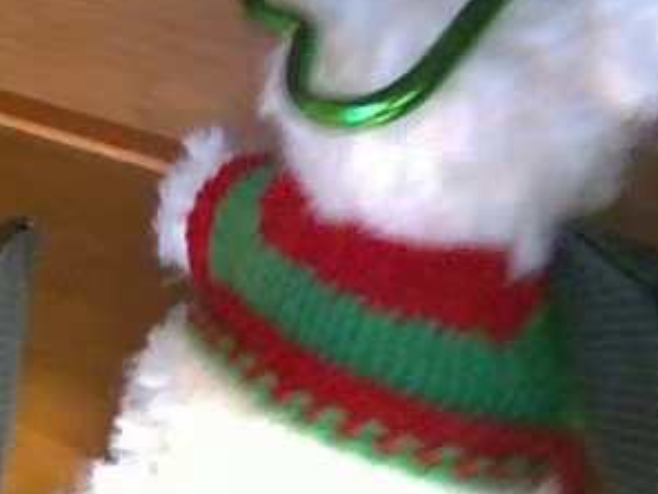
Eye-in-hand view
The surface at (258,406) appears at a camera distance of 14cm.
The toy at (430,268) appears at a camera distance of 13cm.
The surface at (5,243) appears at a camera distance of 10cm.
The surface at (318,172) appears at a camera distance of 13cm.
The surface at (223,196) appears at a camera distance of 15cm.
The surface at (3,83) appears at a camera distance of 32cm.
